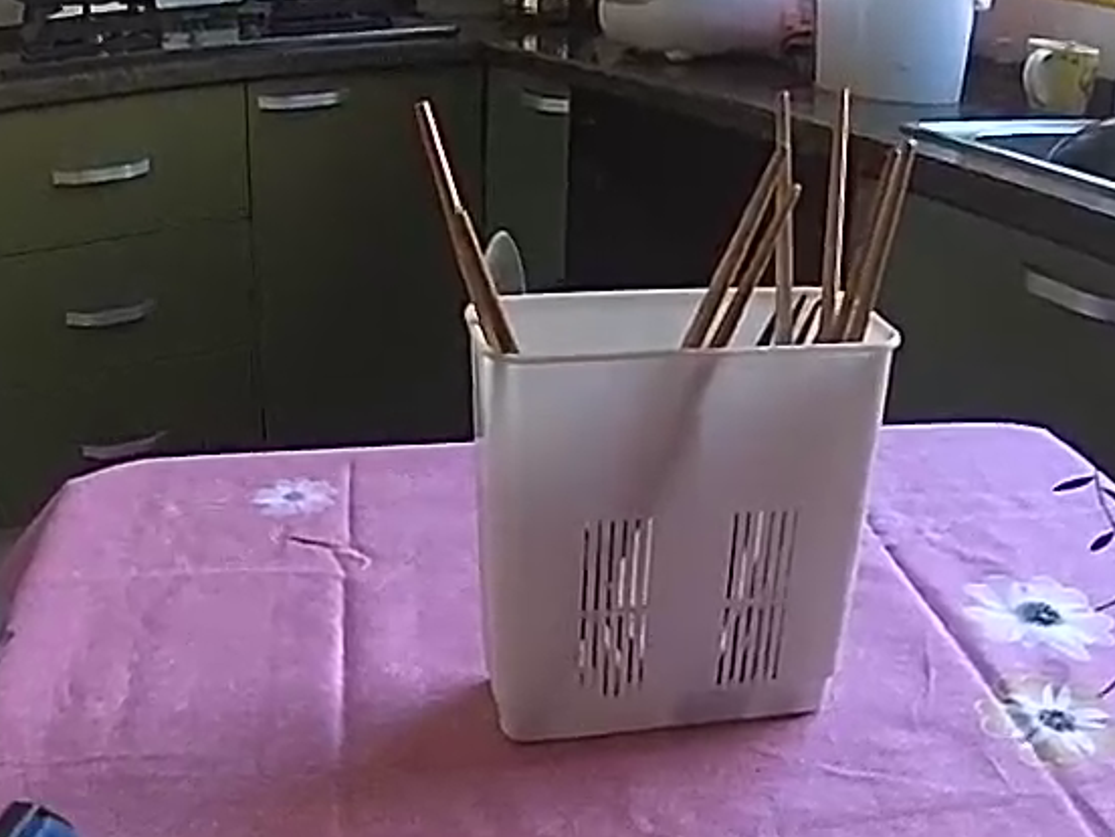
Q: For a 80 mm opening, is the white utensil holder narrow enough? (yes/no)
A: No
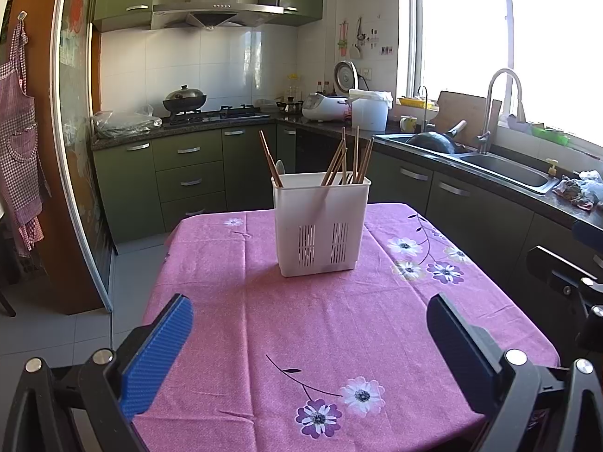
Q: For a 100 mm opening, is the white box narrow enough? (yes/no)
A: No
